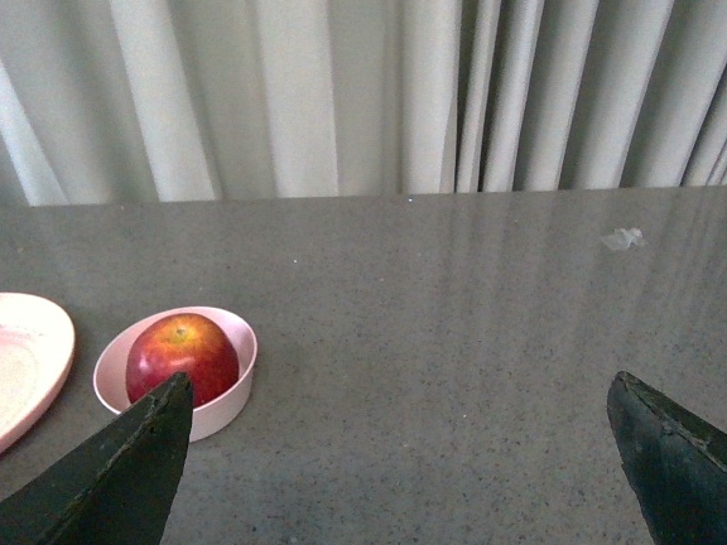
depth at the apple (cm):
34.1
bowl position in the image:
(236, 400)
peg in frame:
No
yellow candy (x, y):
No yellow candy in this image
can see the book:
No
